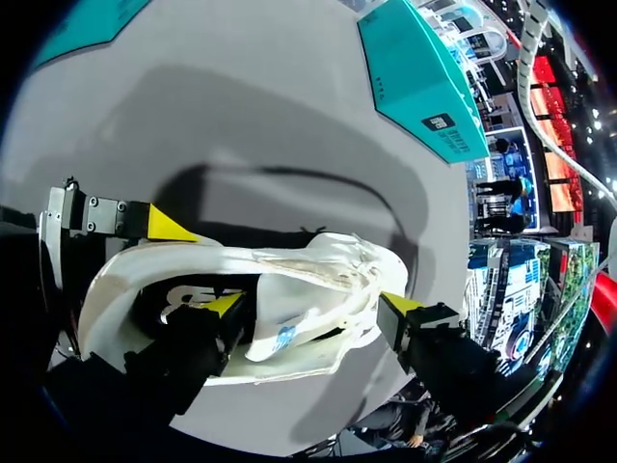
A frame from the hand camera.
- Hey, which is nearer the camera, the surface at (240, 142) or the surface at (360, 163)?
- the surface at (240, 142)
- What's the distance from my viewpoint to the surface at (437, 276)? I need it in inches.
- about 16.4 in
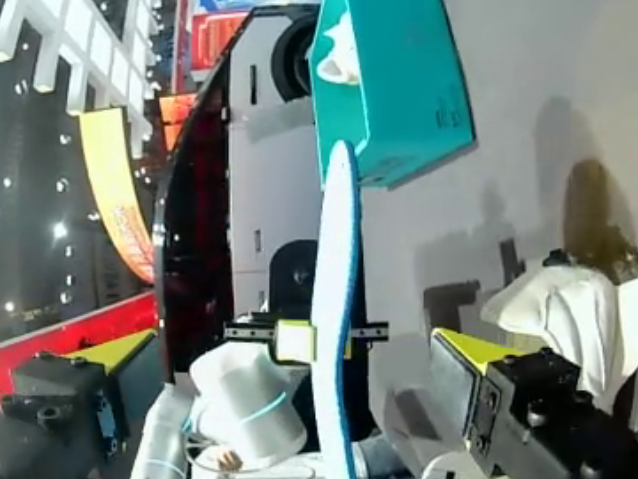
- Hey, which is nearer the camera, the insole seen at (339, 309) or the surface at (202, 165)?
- the insole seen at (339, 309)
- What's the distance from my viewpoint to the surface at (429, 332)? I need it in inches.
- about 24.1 in
